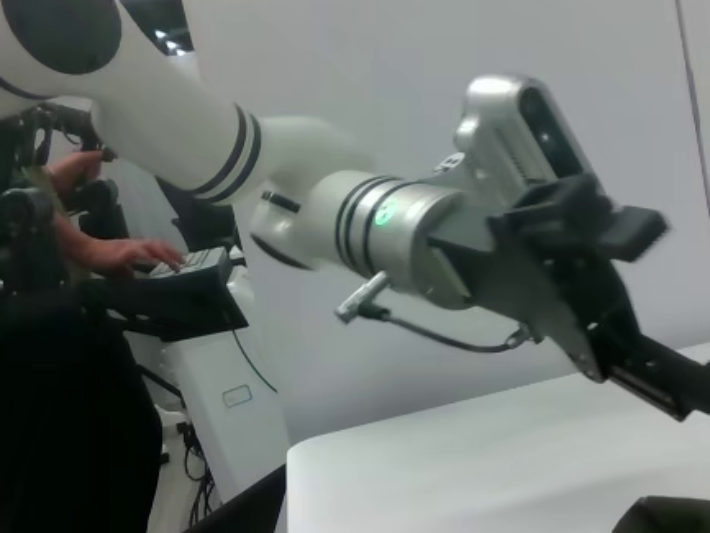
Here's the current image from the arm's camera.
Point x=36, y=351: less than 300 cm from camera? Yes
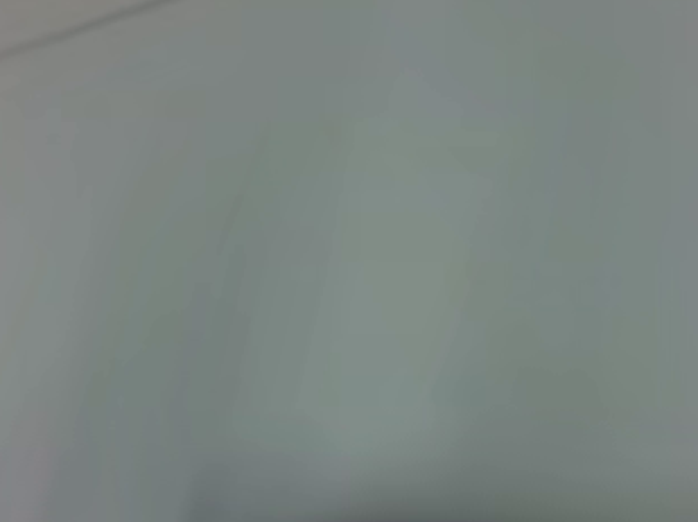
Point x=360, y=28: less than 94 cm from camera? Yes
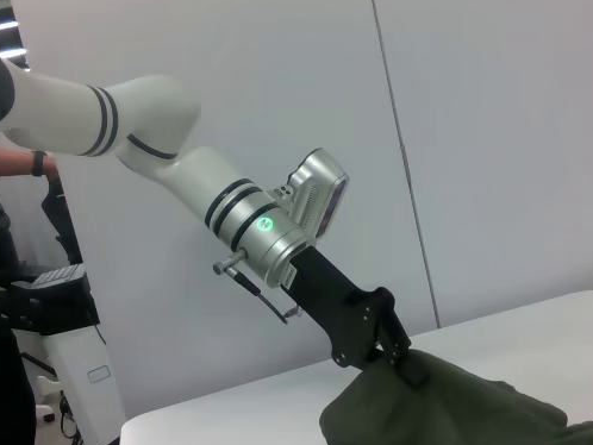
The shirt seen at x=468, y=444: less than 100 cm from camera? Yes
